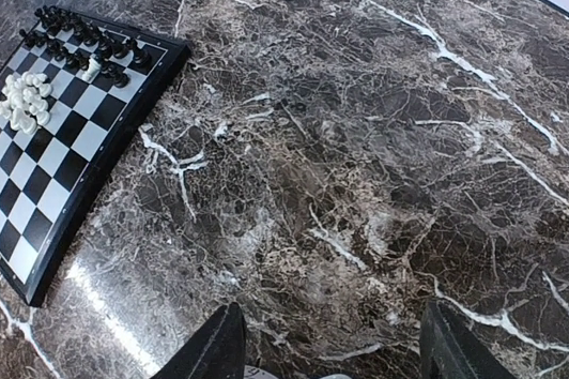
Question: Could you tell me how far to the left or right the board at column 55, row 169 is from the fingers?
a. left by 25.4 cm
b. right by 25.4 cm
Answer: a

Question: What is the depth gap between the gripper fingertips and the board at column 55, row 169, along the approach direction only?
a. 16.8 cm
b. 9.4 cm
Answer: a

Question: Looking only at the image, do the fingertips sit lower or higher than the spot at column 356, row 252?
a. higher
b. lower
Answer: b

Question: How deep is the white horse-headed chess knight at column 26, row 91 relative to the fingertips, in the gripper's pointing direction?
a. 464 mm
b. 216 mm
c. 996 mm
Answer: b

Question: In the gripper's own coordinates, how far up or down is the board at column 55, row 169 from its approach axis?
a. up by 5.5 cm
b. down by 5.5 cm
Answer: b

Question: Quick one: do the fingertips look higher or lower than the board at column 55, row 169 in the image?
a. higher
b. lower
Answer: b

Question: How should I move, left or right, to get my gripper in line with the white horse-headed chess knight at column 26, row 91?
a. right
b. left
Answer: b

